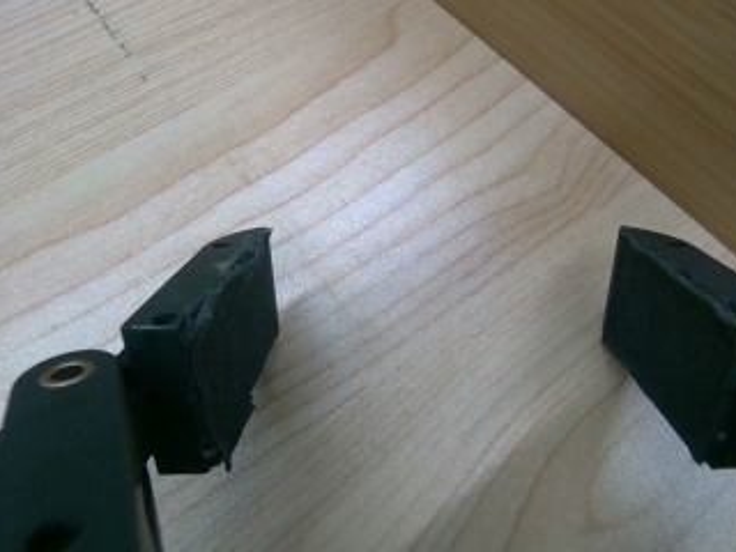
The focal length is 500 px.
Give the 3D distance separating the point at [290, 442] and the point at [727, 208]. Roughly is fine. around 10 centimeters
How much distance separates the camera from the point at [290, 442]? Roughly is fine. around 9 centimeters
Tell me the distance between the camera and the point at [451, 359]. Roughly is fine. around 10 centimeters
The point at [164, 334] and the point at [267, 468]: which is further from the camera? the point at [267, 468]
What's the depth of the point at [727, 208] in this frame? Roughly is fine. around 10 centimeters
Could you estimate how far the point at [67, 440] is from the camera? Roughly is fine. around 6 centimeters
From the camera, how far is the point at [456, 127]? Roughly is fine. around 12 centimeters
